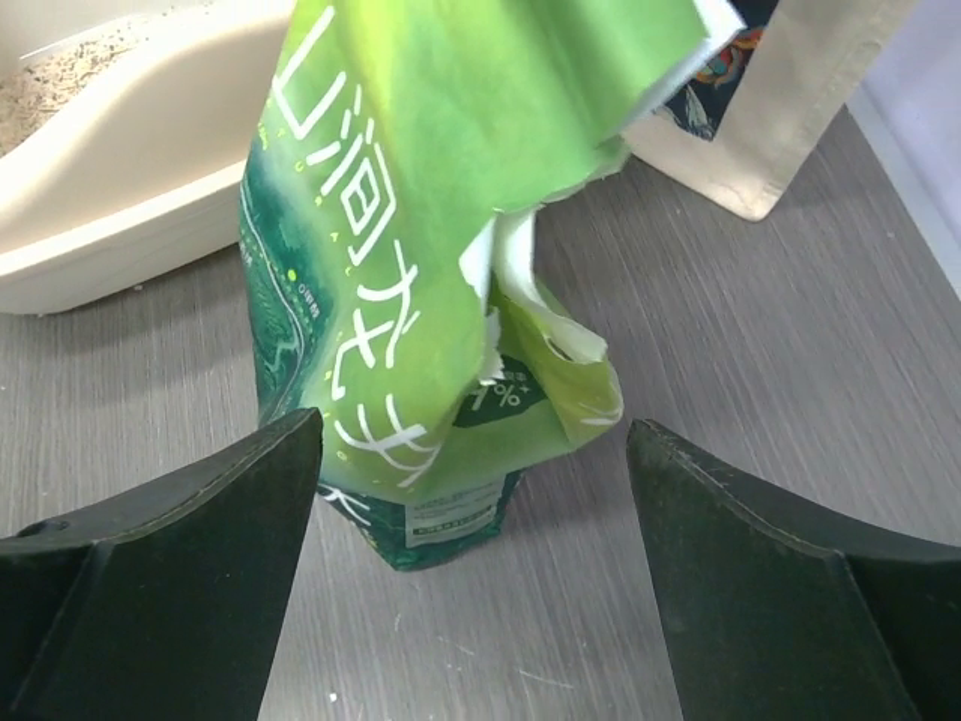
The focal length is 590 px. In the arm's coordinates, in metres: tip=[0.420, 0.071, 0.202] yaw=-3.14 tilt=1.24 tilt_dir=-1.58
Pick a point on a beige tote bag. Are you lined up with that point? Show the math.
Beige tote bag: at (742, 126)
Spot straight below the gripper: (470, 468)
Offset right in the image ≈ 0.167 m
Offset up in the image ≈ 0.232 m
Image right, in the arm's axes = (cos(yaw), sin(yaw)) = (cos(-3.14), sin(-3.14)) = (-1.000, -0.002)
Image up, in the arm's axes = (-sin(yaw), cos(yaw)) = (0.002, -1.000)
Move = offset right × image right + offset up × image up = 0.167 × (-1.000, -0.002) + 0.232 × (0.002, -1.000) = (-0.167, -0.232) m
New position = tip + move = (0.420, 0.071) + (-0.167, -0.232) = (0.253, -0.161) m
Distance to move = √((-0.167)² + (-0.232)²) = 0.286 m
Lined up (within 0.02 m)? 0.286 ≥ 0.02, so no
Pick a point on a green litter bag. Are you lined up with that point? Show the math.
Green litter bag: at (422, 123)
Spot straight below the gripper: (470, 468)
Offset right in the image ≈ -0.015 m
Offset up in the image ≈ 0.080 m
Image right, in the arm's axes = (cos(yaw), sin(yaw)) = (cos(-3.14), sin(-3.14)) = (-1.000, -0.002)
Image up, in the arm's axes = (-sin(yaw), cos(yaw)) = (0.002, -1.000)
Move = offset right × image right + offset up × image up = -0.015 × (-1.000, -0.002) + 0.080 × (0.002, -1.000) = (0.015, -0.080) m
New position = tip + move = (0.420, 0.071) + (0.015, -0.080) = (0.435, -0.009) m
Distance to move = √(0.015² + (-0.080)²) = 0.081 m
Lined up (within 0.02 m)? 0.081 ≥ 0.02, so no
